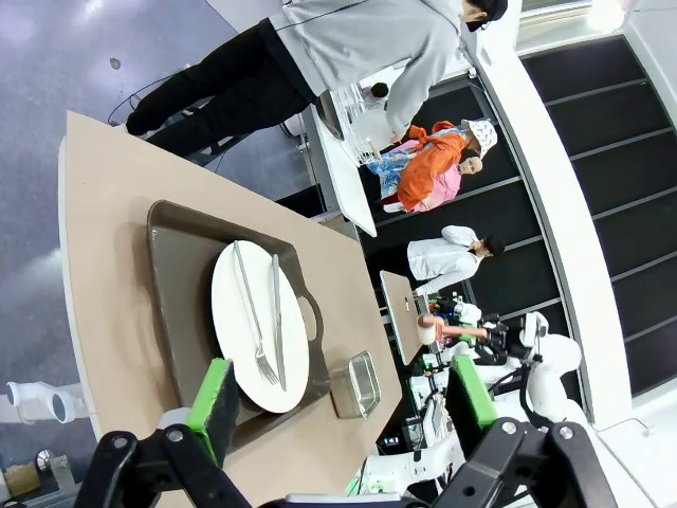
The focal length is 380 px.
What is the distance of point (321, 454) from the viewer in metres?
0.610

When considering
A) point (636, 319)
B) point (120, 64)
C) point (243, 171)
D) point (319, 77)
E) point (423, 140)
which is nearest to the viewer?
point (319, 77)

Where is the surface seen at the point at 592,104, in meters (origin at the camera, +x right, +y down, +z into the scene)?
(3.360, -2.052, 3.977)

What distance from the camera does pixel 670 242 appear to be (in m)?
3.550

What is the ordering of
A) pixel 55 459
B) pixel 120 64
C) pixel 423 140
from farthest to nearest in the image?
pixel 423 140, pixel 120 64, pixel 55 459

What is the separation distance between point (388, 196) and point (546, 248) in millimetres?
2933

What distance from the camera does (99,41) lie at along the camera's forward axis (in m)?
1.386

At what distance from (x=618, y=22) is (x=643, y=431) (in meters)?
5.243

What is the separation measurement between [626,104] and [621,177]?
43.29 inches

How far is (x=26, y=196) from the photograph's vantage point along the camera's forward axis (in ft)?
3.124

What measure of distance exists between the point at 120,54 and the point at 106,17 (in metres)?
0.250

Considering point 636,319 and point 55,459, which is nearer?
point 55,459

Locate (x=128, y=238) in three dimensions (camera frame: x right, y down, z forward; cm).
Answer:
(-22.1, -2.3, 36.6)

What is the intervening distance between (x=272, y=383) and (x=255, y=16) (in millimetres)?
3304

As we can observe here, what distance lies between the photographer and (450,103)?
473.7 centimetres

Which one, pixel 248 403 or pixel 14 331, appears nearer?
pixel 248 403

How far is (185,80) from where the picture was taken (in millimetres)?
1210

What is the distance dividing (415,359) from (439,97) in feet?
12.232

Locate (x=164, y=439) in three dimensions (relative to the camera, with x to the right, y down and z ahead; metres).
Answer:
(-0.047, 0.048, 0.089)

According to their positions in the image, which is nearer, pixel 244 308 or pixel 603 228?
pixel 244 308

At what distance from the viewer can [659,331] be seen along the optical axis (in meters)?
3.542

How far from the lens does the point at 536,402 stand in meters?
0.846

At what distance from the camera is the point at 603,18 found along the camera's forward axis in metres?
3.562
